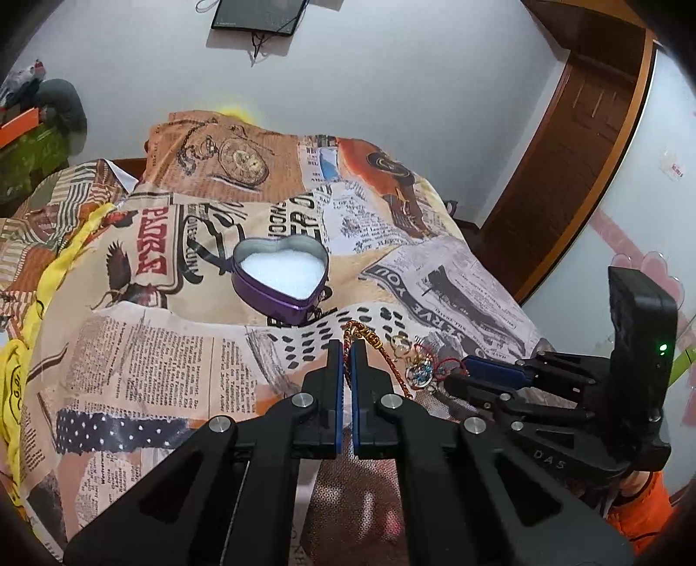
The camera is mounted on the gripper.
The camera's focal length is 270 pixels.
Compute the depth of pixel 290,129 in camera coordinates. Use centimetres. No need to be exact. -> 125cm
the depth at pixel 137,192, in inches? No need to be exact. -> 14in
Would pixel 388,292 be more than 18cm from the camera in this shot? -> yes
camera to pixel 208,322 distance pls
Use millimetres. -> 215mm
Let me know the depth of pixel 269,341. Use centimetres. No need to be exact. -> 22cm
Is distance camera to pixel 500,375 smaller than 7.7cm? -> no
